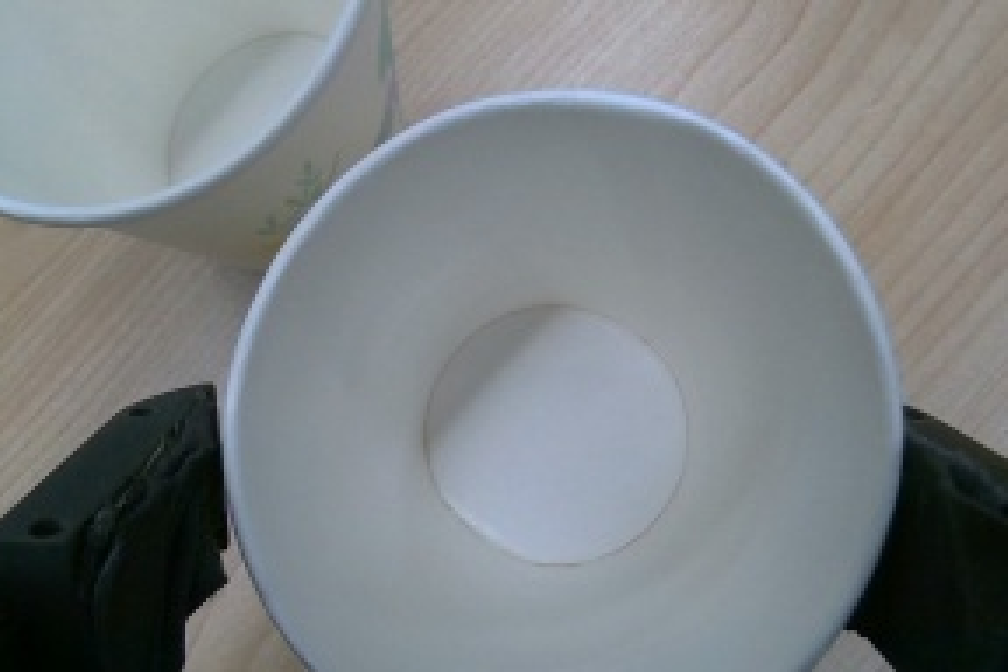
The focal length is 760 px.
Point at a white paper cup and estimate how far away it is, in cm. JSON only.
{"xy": [565, 418], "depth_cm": 14.0}
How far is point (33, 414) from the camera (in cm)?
17.4
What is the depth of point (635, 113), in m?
0.08
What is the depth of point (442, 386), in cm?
14.6
